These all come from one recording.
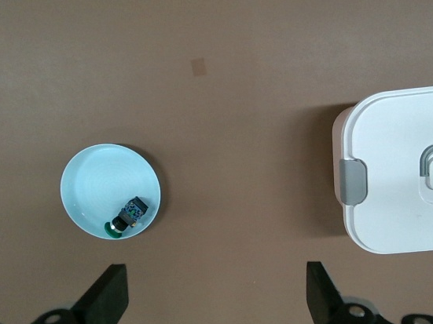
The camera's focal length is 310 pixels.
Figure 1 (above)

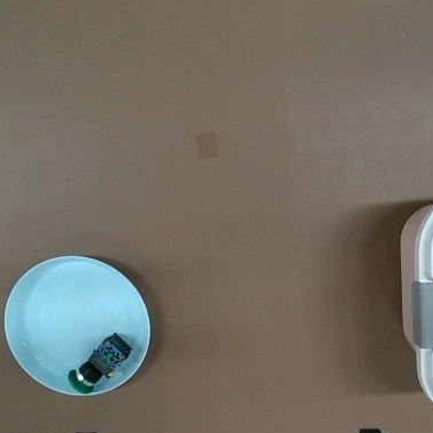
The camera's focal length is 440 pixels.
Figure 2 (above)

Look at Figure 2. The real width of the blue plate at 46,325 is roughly 0.187 m.
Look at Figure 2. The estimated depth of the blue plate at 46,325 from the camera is 0.578 m.
